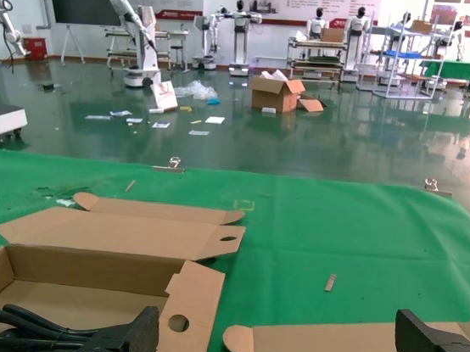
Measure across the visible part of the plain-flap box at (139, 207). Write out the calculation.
Actual span ≈ 29.7 cm
Endpoints: (74, 200), (239, 220)
Span in the image = √((239 - 74)² + (220 - 200)²) = 166 px
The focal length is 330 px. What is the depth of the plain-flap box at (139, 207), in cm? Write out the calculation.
Distance from the camera = focal length · actual span / span in the image = 330 · 29.7 / 166 = 59.0 cm
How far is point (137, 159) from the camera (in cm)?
263.8
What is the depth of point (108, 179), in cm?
69.1
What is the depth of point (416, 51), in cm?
479.4
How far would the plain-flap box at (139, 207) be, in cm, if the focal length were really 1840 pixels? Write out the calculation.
Distance from the camera = focal length · actual span / span in the image = 1840 · 29.7 / 166 = 329.2 cm
